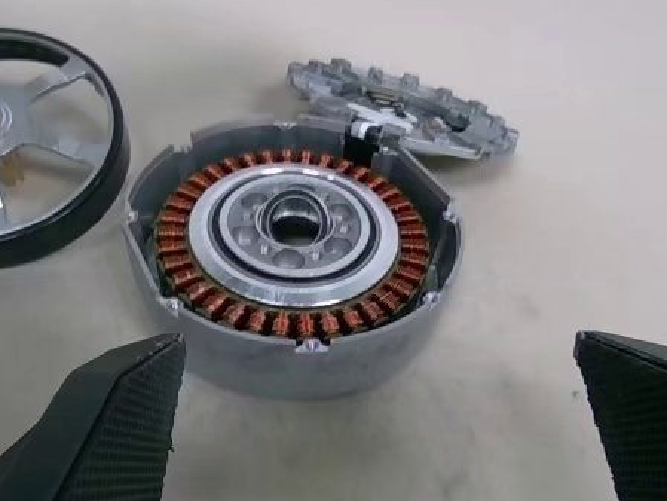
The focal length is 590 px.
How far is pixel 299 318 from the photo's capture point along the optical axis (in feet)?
0.463

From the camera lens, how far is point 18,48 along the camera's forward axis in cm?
17.7

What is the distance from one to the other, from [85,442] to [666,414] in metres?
0.073

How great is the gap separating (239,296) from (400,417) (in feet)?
0.160

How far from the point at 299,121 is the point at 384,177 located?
0.103 feet

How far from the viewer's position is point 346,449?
0.132 meters

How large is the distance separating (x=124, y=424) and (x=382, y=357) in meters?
0.079

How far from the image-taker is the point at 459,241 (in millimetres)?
157

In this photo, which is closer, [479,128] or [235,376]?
[235,376]

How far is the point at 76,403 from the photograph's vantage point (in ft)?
0.226

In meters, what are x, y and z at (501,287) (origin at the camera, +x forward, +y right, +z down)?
(0.171, 0.049, 0.011)

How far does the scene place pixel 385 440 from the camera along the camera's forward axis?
5.29 inches

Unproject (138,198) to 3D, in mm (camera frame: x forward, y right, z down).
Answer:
(157, -52, -14)

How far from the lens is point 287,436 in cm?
13.4

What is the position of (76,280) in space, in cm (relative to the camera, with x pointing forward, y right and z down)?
(16.1, -7.2, 0.8)

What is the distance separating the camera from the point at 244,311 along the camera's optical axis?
0.459ft

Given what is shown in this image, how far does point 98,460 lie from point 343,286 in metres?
0.091

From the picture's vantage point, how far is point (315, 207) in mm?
168

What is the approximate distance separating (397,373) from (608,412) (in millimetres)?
63
